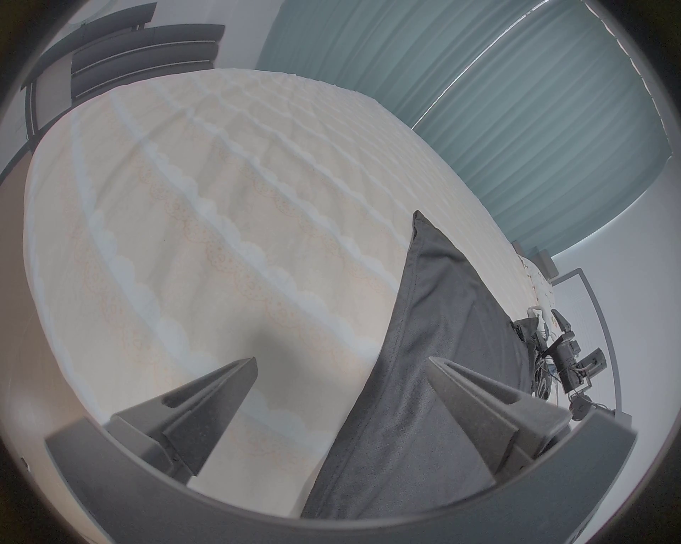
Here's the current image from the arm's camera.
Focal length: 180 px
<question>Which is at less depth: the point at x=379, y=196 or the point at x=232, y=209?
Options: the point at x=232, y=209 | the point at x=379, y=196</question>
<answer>the point at x=232, y=209</answer>
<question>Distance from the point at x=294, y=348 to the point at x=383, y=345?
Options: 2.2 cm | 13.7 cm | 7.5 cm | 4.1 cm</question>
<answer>7.5 cm</answer>
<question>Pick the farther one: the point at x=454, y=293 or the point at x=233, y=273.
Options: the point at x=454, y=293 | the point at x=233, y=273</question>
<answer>the point at x=454, y=293</answer>
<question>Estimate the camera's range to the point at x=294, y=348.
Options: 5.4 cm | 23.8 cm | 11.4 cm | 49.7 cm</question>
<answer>11.4 cm</answer>
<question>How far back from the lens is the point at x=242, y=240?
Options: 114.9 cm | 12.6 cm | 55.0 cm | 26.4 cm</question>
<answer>12.6 cm</answer>
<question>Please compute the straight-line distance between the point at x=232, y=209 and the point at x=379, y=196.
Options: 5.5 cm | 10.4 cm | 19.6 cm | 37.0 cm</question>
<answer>19.6 cm</answer>
